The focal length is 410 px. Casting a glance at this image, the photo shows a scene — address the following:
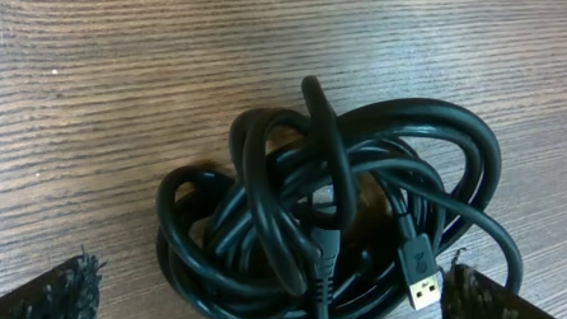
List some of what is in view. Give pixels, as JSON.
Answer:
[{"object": "tangled black cable knot", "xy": [273, 229]}]

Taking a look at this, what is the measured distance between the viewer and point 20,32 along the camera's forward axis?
120mm

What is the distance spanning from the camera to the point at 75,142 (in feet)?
0.434

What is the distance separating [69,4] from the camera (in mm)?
123

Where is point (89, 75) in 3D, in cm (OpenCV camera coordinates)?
(-6.2, -2.7, 13.0)

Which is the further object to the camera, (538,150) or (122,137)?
(538,150)

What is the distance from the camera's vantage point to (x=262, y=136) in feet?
0.361

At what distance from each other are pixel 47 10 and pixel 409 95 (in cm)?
14.5

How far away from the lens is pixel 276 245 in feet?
0.342

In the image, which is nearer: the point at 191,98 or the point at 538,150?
the point at 191,98

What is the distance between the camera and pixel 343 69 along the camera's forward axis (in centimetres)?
16.9

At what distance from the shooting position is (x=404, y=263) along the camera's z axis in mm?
162

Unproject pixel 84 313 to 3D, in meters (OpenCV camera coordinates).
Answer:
(-0.044, 0.034, 0.091)

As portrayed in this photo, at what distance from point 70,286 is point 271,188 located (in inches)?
1.92

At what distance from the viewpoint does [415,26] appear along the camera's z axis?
0.590ft

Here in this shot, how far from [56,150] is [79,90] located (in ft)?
0.067

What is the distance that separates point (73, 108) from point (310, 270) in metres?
0.091

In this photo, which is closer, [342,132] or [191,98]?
[342,132]
